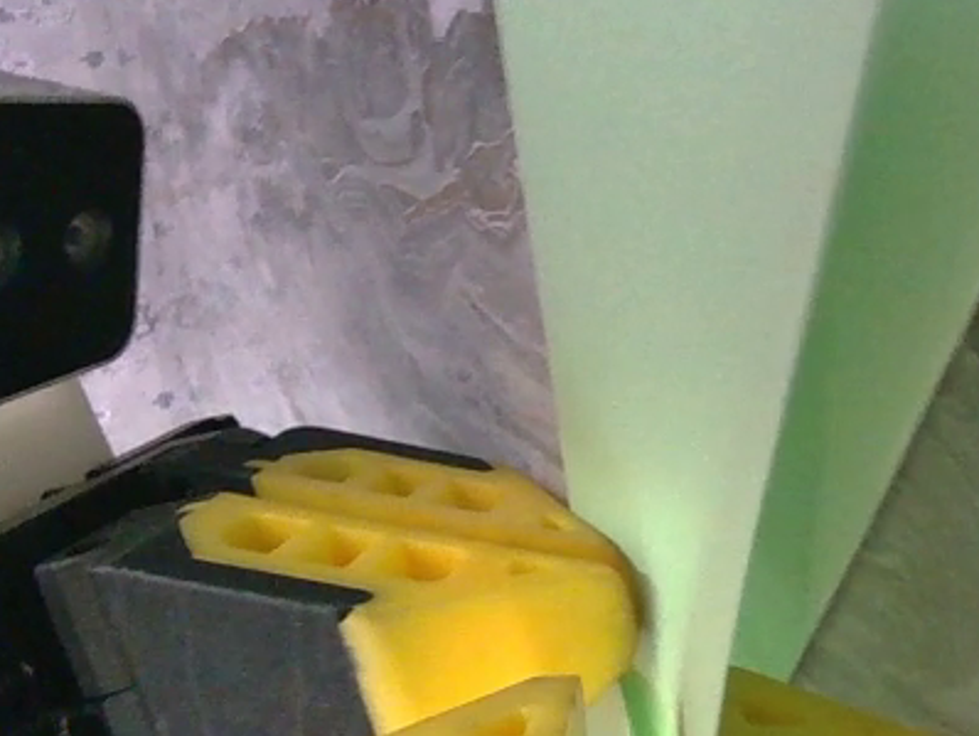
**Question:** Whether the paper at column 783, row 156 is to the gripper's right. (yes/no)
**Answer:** Yes

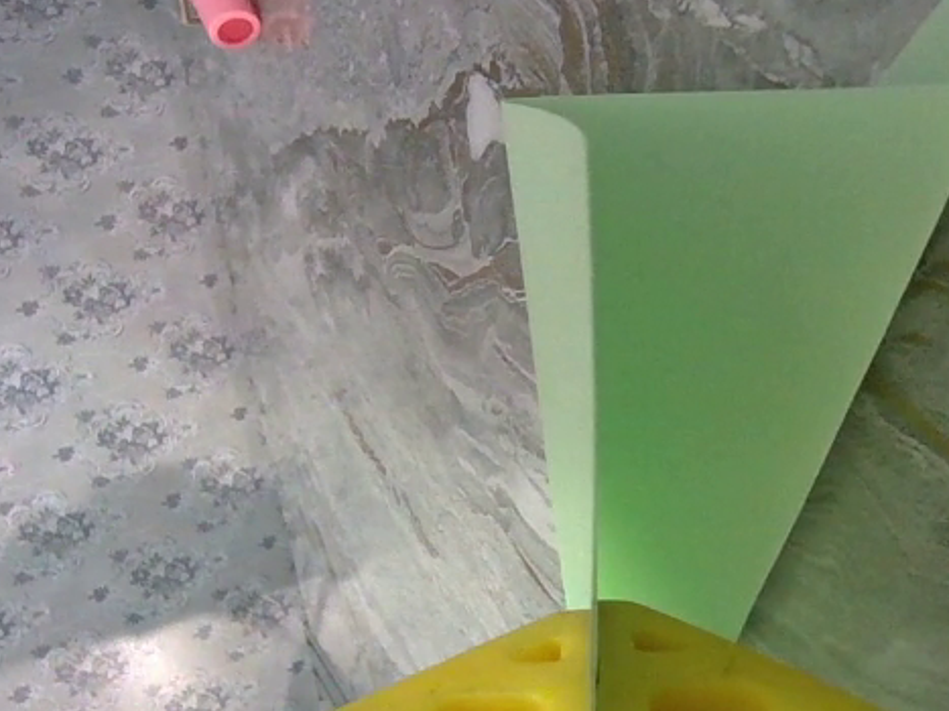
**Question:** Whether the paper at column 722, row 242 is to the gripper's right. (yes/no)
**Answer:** Yes

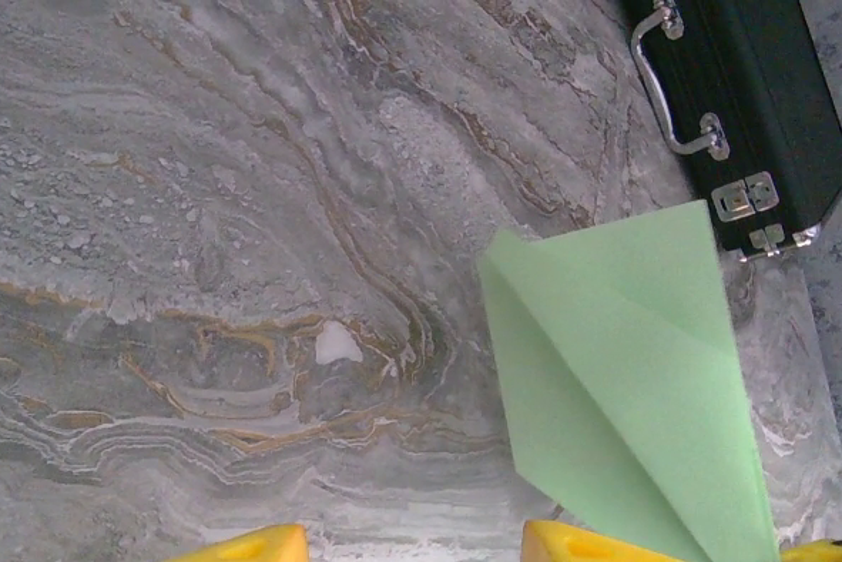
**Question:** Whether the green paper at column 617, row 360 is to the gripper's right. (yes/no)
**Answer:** Yes

